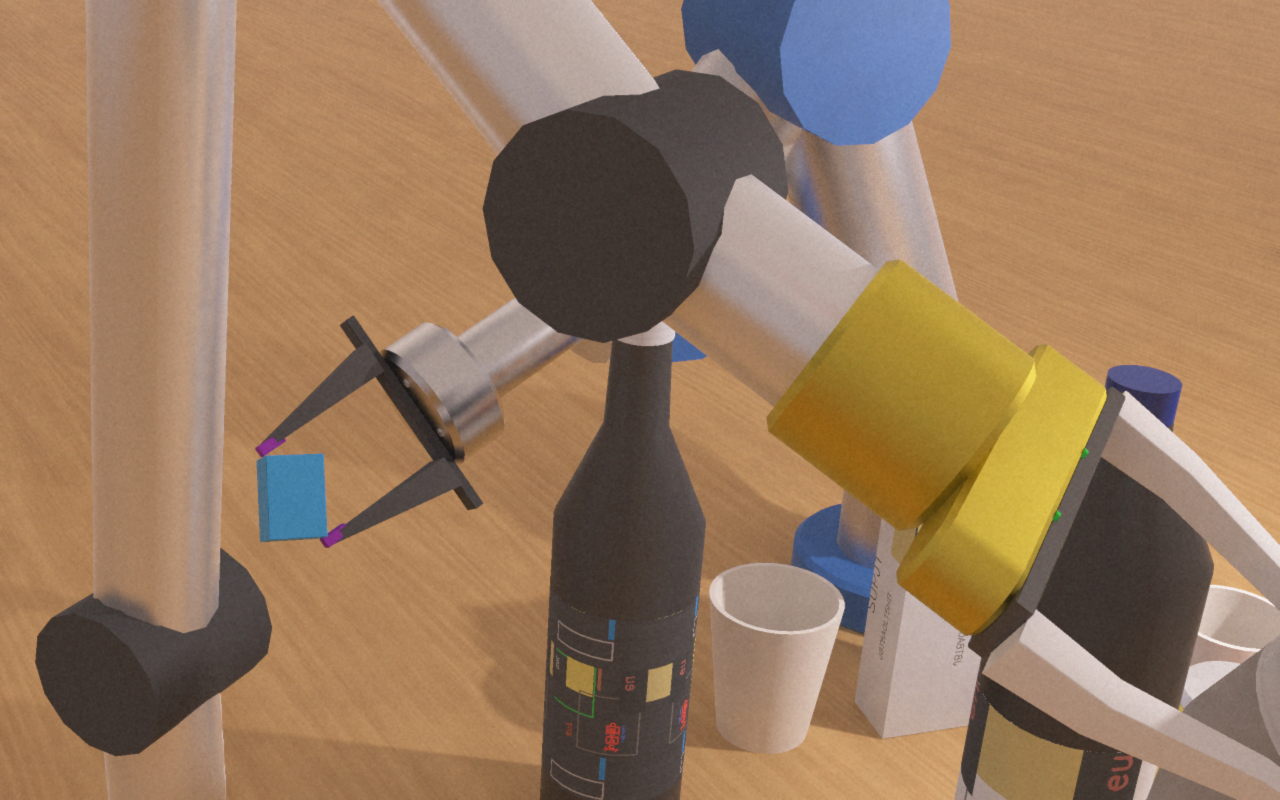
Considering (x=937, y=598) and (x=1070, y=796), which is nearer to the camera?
(x=937, y=598)

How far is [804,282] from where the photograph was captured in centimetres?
42.4

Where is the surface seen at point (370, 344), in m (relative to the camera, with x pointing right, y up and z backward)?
(-0.154, 0.032, -0.853)

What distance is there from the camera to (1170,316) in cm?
163.9

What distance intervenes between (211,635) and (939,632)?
43.2 cm

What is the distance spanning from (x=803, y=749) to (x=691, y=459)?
0.387 meters

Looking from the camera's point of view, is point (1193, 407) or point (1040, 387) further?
point (1193, 407)

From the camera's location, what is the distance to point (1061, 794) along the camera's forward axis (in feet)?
2.138

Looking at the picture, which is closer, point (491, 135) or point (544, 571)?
point (491, 135)

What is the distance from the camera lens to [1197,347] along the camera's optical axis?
1.555 metres

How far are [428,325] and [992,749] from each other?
15.51 inches

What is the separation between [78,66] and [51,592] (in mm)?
1656

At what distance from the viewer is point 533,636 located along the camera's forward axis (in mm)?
975

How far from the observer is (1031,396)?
449 millimetres

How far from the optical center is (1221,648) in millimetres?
828

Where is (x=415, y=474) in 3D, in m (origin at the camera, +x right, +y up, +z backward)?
(-0.130, -0.043, -0.865)

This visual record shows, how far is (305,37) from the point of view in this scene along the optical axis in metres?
2.751
